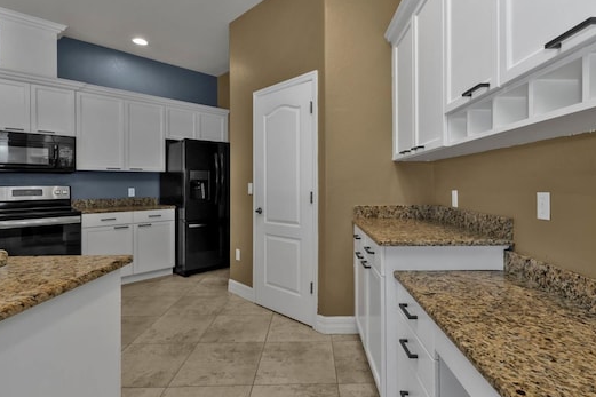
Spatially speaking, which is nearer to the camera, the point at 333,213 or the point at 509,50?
the point at 509,50

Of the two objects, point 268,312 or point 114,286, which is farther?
point 268,312

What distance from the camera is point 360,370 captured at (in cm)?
209

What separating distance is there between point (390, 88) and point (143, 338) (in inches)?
112

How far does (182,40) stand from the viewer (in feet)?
13.4

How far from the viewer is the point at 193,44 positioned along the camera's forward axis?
4.17 meters

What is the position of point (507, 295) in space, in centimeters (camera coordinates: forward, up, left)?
(107, -34, -74)

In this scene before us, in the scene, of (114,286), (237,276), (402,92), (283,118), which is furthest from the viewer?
(237,276)

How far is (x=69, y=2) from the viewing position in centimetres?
326

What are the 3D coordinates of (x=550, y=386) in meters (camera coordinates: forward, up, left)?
(0.59, -0.36, -0.49)

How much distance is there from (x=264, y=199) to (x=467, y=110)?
2.11 m

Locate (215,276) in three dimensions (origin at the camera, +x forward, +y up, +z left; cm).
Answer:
(423, -101, 107)

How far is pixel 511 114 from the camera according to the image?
1.10m

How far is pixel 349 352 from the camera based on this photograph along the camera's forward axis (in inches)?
90.4

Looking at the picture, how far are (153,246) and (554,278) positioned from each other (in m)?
4.14

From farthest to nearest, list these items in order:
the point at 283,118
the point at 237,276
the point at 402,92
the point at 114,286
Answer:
the point at 237,276 > the point at 283,118 > the point at 402,92 > the point at 114,286

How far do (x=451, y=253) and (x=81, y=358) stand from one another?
1.51m

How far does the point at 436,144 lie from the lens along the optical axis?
1599 millimetres

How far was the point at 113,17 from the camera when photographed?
3532mm

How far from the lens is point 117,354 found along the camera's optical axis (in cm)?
127

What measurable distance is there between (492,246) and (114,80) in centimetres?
490

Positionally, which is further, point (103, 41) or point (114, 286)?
point (103, 41)

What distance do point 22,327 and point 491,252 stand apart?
1.75 metres
